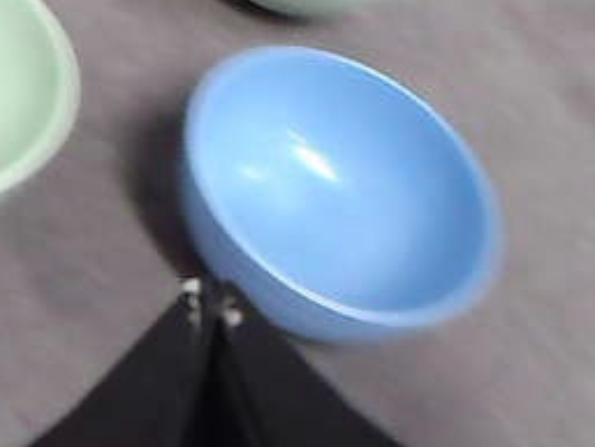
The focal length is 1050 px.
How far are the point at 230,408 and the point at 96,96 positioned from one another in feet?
1.27

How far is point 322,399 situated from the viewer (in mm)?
102

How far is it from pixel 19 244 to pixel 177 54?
14.8 cm

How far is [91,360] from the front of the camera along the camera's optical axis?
0.40 meters

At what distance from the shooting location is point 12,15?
415 millimetres

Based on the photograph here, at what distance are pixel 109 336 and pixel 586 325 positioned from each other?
0.24 metres

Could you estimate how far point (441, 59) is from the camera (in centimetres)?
60.7

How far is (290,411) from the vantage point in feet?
0.32

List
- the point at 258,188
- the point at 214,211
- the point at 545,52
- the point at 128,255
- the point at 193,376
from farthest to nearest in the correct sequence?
1. the point at 545,52
2. the point at 258,188
3. the point at 128,255
4. the point at 214,211
5. the point at 193,376

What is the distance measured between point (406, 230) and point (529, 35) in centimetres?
23.9

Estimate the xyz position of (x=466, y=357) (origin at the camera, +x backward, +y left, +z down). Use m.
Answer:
(-0.481, -0.074, 0.058)

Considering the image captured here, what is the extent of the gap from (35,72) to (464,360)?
8.82 inches

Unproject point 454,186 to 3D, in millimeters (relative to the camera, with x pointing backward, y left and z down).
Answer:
(-472, -69, -17)

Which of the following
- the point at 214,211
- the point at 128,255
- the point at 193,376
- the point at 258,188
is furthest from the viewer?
the point at 258,188

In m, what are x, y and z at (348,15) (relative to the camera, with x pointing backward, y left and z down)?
(-0.594, -0.029, -0.119)

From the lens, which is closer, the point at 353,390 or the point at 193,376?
the point at 193,376

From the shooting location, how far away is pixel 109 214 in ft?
1.45

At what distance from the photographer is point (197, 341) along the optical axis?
11.3 cm

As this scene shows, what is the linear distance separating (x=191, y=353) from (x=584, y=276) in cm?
46.1

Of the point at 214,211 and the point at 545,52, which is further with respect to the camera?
the point at 545,52

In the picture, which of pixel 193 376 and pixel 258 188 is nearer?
pixel 193 376

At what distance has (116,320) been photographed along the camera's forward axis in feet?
1.35

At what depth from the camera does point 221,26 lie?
0.54 m
